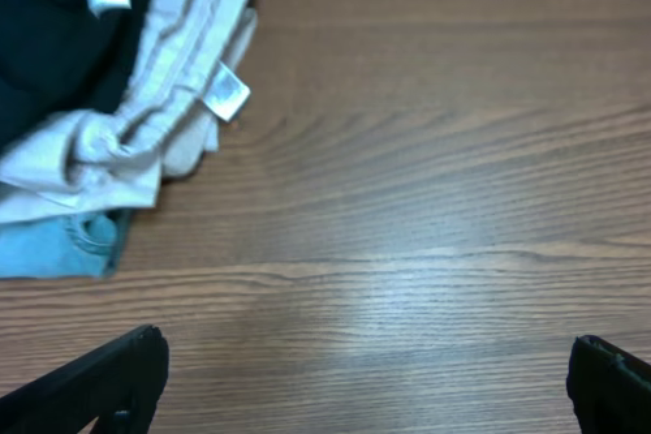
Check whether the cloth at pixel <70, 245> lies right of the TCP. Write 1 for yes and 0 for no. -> 0
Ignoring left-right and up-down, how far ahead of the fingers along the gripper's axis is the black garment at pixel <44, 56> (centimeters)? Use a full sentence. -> The approach depth from the fingertips to the black garment at pixel <44, 56> is about 19.1 centimeters.
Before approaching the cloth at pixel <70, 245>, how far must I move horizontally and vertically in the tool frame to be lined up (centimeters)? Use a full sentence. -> The sideways and vertical offset from the gripper's axis to the cloth at pixel <70, 245> is 19.2 centimeters to the left and 7.2 centimeters down.
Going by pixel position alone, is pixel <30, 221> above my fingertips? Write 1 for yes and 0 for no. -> 1.
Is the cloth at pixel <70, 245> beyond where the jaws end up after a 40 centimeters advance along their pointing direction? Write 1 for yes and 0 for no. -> 0
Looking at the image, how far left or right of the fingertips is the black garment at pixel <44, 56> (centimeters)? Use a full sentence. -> The lateral move that lines the hand up with the black garment at pixel <44, 56> is 19.4 centimeters to the left.
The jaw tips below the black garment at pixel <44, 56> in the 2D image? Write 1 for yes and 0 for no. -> 1.
